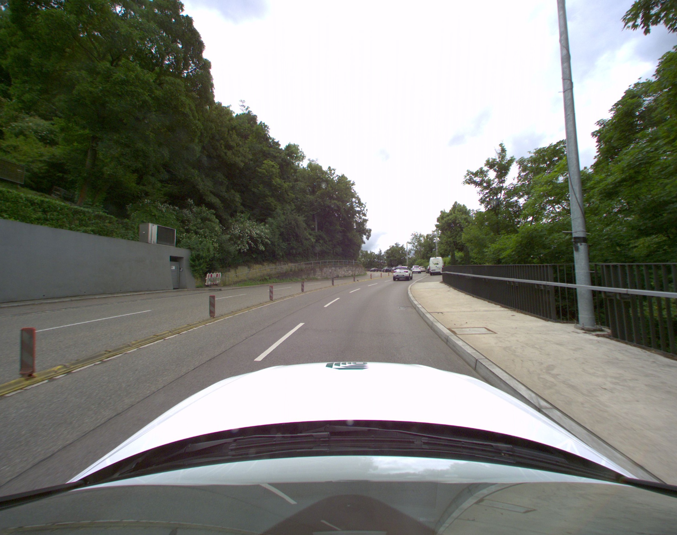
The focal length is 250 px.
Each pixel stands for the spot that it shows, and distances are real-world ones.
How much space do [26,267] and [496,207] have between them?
2270 centimetres

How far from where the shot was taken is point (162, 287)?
15.9 meters

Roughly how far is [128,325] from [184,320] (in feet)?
4.10

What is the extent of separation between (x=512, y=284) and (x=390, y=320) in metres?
3.80

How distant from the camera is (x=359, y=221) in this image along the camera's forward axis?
48.8 meters

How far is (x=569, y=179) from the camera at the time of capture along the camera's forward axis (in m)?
5.36

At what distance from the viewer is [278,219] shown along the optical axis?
28.6 m

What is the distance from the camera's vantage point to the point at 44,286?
34.8ft

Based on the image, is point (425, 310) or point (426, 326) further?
point (425, 310)

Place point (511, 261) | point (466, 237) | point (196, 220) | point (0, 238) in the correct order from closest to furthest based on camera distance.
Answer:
point (511, 261) < point (0, 238) < point (466, 237) < point (196, 220)

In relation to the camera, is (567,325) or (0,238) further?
(0,238)

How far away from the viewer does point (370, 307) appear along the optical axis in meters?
9.80

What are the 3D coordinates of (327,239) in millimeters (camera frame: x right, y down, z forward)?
(-2389, -3854, 37545)

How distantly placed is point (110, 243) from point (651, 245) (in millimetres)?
22266

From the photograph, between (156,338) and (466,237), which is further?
(466,237)

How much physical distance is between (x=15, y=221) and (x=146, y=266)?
557cm

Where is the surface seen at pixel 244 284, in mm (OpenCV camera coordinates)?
(-8190, 1501, 21025)

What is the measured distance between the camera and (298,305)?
1044cm

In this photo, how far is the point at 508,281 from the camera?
25.5 feet

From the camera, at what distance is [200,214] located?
23.6m

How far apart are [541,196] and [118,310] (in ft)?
50.3

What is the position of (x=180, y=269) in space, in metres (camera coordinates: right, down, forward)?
(-11.39, 0.23, 17.74)

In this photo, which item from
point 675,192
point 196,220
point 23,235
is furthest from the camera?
point 196,220
